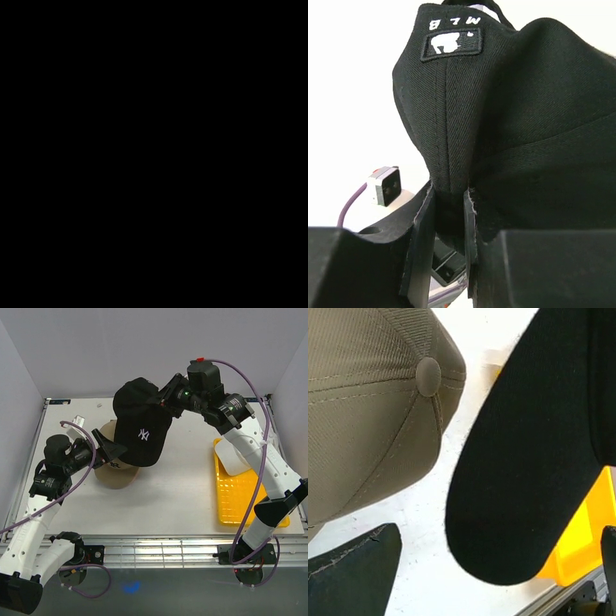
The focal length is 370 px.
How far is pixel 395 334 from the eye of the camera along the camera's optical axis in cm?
15.8

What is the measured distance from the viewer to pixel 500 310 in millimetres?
659

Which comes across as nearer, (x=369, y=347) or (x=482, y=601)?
(x=369, y=347)

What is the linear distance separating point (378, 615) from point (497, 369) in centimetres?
54.1

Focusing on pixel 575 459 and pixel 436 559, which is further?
pixel 436 559

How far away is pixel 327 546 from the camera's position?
0.376 m

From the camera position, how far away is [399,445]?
17.5 centimetres

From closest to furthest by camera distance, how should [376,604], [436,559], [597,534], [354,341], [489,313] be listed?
[376,604] < [354,341] < [436,559] < [489,313] < [597,534]

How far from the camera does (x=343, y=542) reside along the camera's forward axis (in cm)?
38.7

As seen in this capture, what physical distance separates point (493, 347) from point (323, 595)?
58.3cm

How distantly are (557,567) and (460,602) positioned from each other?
0.160 metres

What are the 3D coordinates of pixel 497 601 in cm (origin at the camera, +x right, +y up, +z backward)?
(5.1, -20.2, -51.7)

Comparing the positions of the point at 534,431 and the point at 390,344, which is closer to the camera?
the point at 534,431

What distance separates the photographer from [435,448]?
0.207m

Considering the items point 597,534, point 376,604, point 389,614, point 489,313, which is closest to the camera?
point 376,604

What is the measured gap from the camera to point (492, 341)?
0.626 meters

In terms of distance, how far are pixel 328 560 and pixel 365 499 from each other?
0.082 metres

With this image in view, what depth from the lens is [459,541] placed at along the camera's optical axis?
151 mm

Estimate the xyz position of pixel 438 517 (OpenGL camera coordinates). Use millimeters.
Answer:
(-29, -71, -477)

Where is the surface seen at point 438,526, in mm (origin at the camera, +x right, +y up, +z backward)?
(-29, -83, -474)

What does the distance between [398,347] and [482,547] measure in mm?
89

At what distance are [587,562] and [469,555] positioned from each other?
53.0 centimetres

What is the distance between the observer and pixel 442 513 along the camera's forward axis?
1.580 ft
